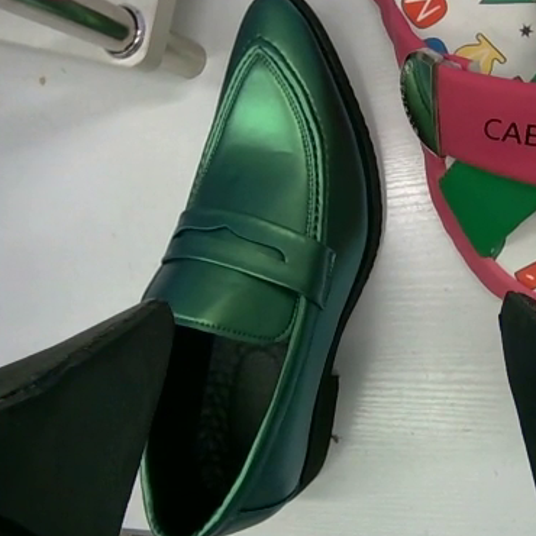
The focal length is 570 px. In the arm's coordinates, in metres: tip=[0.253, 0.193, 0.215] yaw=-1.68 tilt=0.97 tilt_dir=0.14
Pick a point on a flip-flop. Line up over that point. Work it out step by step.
Flip-flop: at (520, 110)
Where the gripper would land: (461, 285)
Offset right in the picture ≈ 0.041 m
Offset up in the picture ≈ 0.073 m
Picture right, in the arm's axes = (cos(yaw), sin(yaw)) = (cos(-1.68), sin(-1.68)) = (-0.109, -0.994)
Picture up, in the arm's axes = (-sin(yaw), cos(yaw)) = (0.994, -0.109)
Move = offset right × picture right + offset up × picture up = 0.041 × (-0.109, -0.994) + 0.073 × (0.994, -0.109) = (0.068, -0.049) m
Target = tip + move = (0.253, 0.193) + (0.068, -0.049) = (0.321, 0.144) m
Distance to move = √(0.068² + (-0.049)²) = 0.084 m
Already lined up (within 0.02 m)? 0.084 ≥ 0.02, so no
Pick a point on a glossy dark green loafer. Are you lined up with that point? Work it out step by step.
Glossy dark green loafer: at (273, 248)
Where the gripper would land: (461, 285)
Offset right in the picture ≈ -0.083 m
Offset up in the picture ≈ 0.021 m
Picture right, in the arm's axes = (cos(yaw), sin(yaw)) = (cos(-1.68), sin(-1.68)) = (-0.109, -0.994)
Picture up, in the arm's axes = (-sin(yaw), cos(yaw)) = (0.994, -0.109)
Move = offset right × picture right + offset up × picture up = -0.083 × (-0.109, -0.994) + 0.021 × (0.994, -0.109) = (0.030, 0.080) m
Target = tip + move = (0.253, 0.193) + (0.030, 0.080) = (0.283, 0.273) m
Distance to move = √(0.030² + 0.080²) = 0.085 m
Lined up (within 0.02 m)? 0.085 ≥ 0.02, so no
